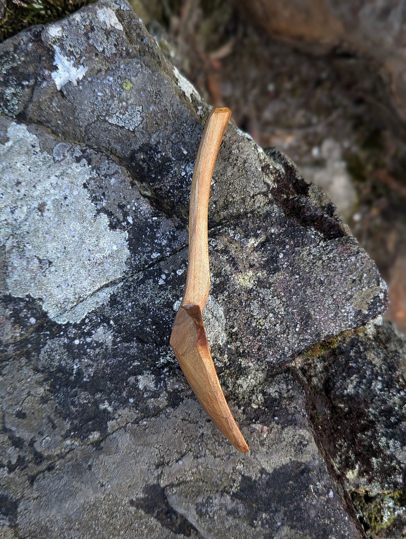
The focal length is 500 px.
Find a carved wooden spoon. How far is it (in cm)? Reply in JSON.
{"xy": [199, 288], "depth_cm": 25.8}
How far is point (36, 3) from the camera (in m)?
0.29
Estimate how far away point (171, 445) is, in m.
0.27
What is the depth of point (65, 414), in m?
0.27
